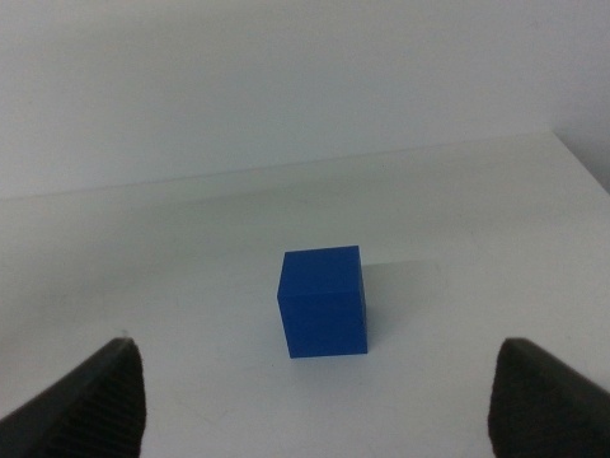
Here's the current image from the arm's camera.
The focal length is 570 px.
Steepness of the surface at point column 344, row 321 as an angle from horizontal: 81°
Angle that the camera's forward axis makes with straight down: 59°
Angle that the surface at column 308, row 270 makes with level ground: 2°
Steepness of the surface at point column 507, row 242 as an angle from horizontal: 0°
